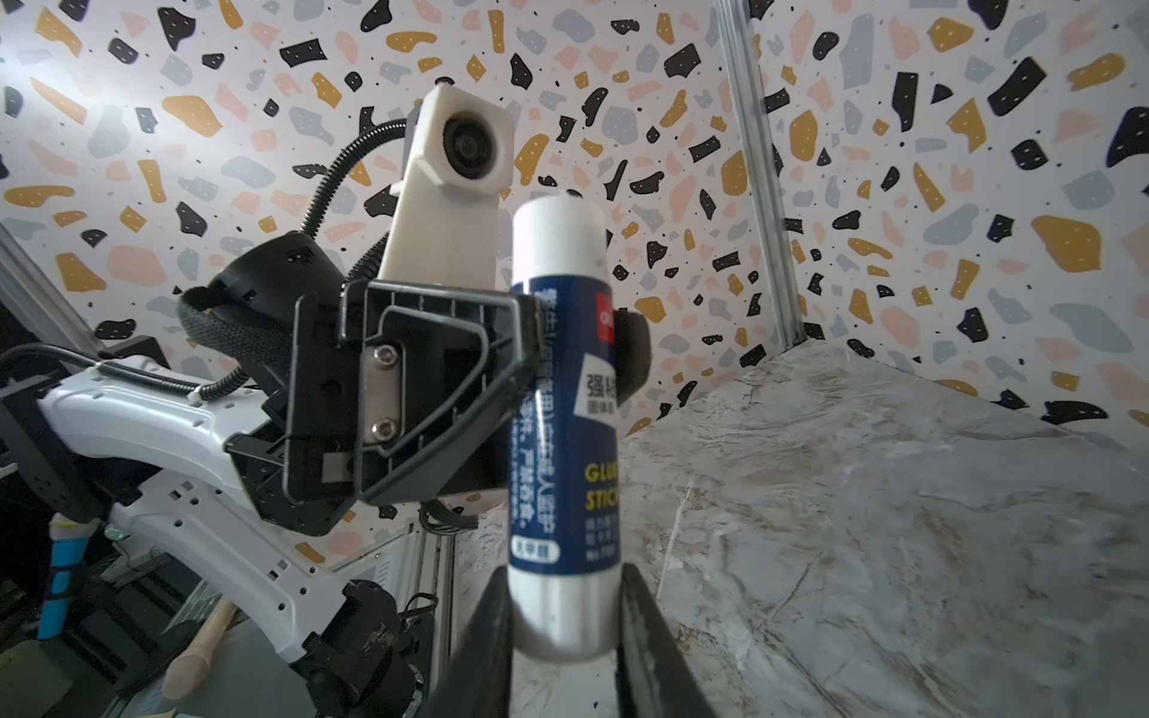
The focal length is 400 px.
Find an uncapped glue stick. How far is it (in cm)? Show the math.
Pixel: (563, 398)
Opposite edges: (511, 428), (616, 429)
Apparent size = √((616 - 511)² + (429 - 428)²) = 105 px
Real size ≈ 2.2 cm
Depth = focal length · real size / apparent size = 400 · 2.2 / 105 = 8.4 cm
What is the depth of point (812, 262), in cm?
69.2
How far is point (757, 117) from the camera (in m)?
0.656
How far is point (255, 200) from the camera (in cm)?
56.9
